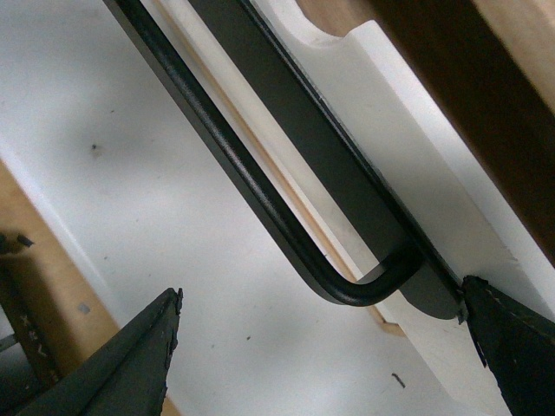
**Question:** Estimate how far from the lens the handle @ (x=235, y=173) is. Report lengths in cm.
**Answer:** 9.2 centimeters

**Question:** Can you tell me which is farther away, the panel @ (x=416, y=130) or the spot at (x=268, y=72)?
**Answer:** the spot at (x=268, y=72)

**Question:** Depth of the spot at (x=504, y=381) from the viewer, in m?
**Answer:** 0.085 meters

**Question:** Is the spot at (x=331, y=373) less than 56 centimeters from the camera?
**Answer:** yes

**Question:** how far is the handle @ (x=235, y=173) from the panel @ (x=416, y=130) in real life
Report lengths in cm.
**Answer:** 4.6 centimeters

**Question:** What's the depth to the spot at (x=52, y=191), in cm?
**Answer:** 24.4 centimeters

